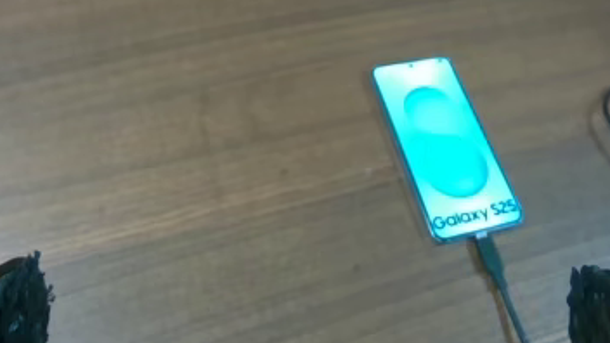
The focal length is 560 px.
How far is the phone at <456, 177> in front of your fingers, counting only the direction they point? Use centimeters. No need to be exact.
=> 27 centimeters
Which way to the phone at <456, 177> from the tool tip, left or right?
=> Right
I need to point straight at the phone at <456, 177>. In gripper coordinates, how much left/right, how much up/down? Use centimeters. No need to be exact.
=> Right: 10 centimeters / down: 16 centimeters
